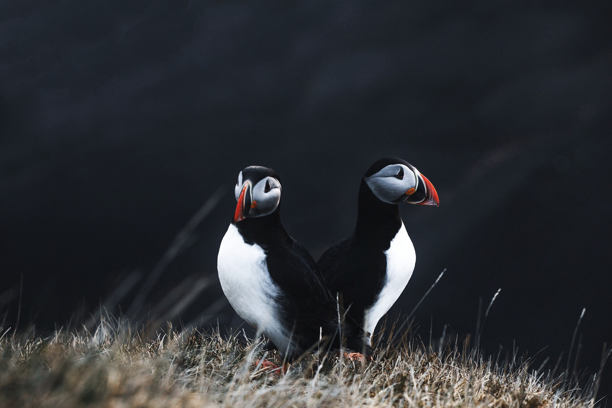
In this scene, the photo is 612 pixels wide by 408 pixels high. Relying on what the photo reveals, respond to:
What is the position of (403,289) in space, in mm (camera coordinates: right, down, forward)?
(846, 743, 8250)

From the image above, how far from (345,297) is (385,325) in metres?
0.98

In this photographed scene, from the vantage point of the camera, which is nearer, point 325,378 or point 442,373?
point 325,378

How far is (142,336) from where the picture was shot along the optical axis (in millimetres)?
8070

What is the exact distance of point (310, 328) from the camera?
22.8 feet

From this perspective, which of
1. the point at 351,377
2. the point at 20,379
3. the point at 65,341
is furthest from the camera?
the point at 65,341

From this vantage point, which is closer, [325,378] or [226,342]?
[325,378]

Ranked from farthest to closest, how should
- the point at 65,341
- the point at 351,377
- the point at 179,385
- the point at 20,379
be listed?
1. the point at 65,341
2. the point at 351,377
3. the point at 179,385
4. the point at 20,379

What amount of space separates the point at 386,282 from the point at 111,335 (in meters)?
2.56

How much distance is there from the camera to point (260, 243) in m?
6.93

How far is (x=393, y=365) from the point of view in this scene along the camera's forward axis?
732 cm

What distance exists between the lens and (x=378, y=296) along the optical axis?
775 cm

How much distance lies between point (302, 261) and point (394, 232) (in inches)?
49.2

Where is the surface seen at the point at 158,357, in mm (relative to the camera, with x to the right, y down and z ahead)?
(-929, 962, 5965)

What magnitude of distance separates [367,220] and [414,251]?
0.62m

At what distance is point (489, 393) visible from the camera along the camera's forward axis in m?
6.31

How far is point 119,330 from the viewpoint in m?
7.88

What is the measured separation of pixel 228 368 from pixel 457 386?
5.16ft

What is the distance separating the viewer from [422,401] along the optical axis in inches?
231

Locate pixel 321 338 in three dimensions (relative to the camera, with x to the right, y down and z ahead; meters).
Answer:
(0.11, 0.96, 6.73)

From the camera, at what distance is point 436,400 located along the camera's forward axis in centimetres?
599

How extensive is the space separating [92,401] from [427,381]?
3.39m

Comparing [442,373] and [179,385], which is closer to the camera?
[179,385]
